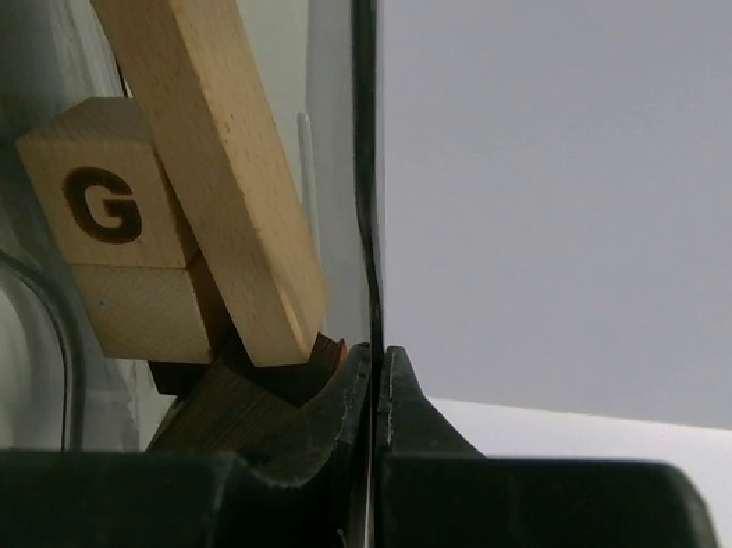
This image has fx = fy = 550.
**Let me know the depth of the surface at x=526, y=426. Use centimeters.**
about 79.3 cm

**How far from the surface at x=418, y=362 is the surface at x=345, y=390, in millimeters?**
about 697 mm

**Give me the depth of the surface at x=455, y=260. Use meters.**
about 0.665 m

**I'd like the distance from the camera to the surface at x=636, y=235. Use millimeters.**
about 608 mm

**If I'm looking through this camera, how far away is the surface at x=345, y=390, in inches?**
about 4.2 in

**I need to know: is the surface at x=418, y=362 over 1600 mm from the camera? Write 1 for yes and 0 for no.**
0

